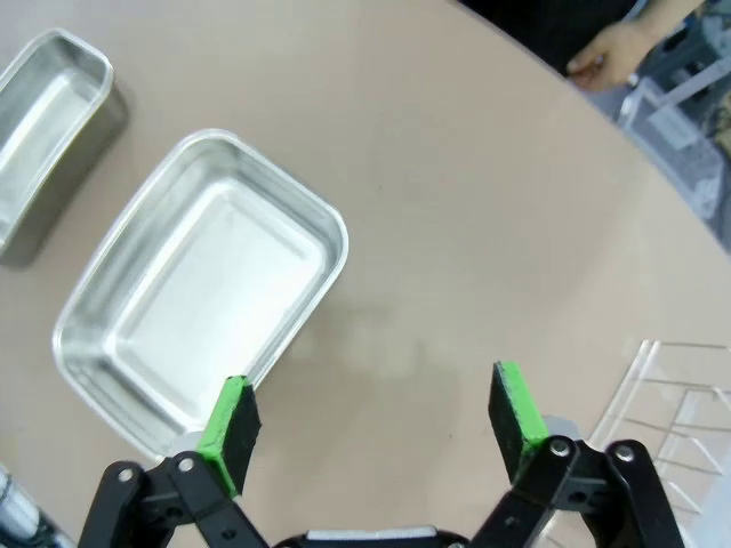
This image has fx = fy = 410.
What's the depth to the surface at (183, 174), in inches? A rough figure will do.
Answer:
approximately 10 inches
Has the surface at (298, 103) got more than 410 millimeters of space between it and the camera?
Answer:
no
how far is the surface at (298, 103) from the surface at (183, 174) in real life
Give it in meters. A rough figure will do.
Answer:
approximately 0.11 meters
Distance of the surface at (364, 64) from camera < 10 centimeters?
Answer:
no
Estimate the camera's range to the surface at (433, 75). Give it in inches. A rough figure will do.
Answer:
approximately 12 inches
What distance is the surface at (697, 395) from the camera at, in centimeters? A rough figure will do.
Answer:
approximately 31 centimeters
